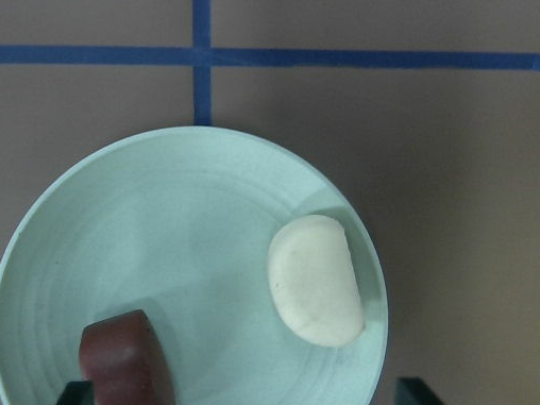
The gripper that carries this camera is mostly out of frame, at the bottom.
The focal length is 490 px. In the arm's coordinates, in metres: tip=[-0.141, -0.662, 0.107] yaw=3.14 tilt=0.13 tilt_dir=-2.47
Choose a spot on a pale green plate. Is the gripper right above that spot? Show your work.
Pale green plate: pixel (180, 246)
Going straight down, the gripper lands at: (205, 314)
Offset right in the image ≈ -0.013 m
Offset up in the image ≈ 0.037 m
Image right, in the arm's axes = (cos(yaw), sin(yaw)) = (cos(3.14), sin(3.14)) = (-1.000, 0.002)
Image up, in the arm's axes = (-sin(yaw), cos(yaw)) = (-0.002, -1.000)
Move = offset right * image right + offset up * image up = -0.013 * (-1.000, 0.002) + 0.037 * (-0.002, -1.000) = (0.013, -0.037) m
New position = tip + move = (-0.141, -0.662) + (0.013, -0.037) = (-0.128, -0.699) m
Distance to move = sqrt(0.013^2 + (-0.037)^2) = 0.039 m
Lined up (within 0.02 m)? 0.039 >= 0.02, so no
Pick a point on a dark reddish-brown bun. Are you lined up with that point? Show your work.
Dark reddish-brown bun: pixel (128, 375)
Going straight down, the gripper lands at: (205, 314)
Offset right in the image ≈ -0.040 m
Offset up in the image ≈ -0.020 m
Image right, in the arm's axes = (cos(yaw), sin(yaw)) = (cos(3.14), sin(3.14)) = (-1.000, 0.002)
Image up, in the arm's axes = (-sin(yaw), cos(yaw)) = (-0.002, -1.000)
Move = offset right * image right + offset up * image up = -0.040 * (-1.000, 0.002) + (-0.020) * (-0.002, -1.000) = (0.040, 0.020) m
New position = tip + move = (-0.141, -0.662) + (0.040, 0.020) = (-0.101, -0.642) m
Distance to move = sqrt(0.040^2 + 0.020^2) = 0.045 m
Lined up (within 0.02 m)? 0.045 >= 0.02, so no
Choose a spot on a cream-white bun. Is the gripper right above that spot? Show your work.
Cream-white bun: pixel (317, 280)
Going straight down, the gripper lands at: (205, 314)
Offset right in the image ≈ 0.050 m
Offset up in the image ≈ 0.023 m
Image right, in the arm's axes = (cos(yaw), sin(yaw)) = (cos(3.14), sin(3.14)) = (-1.000, 0.002)
Image up, in the arm's axes = (-sin(yaw), cos(yaw)) = (-0.002, -1.000)
Move = offset right * image right + offset up * image up = 0.050 * (-1.000, 0.002) + 0.023 * (-0.002, -1.000) = (-0.050, -0.023) m
New position = tip + move = (-0.141, -0.662) + (-0.050, -0.023) = (-0.191, -0.685) m
Distance to move = sqrt((-0.050)^2 + (-0.023)^2) = 0.055 m
Lined up (within 0.02 m)? 0.055 >= 0.02, so no
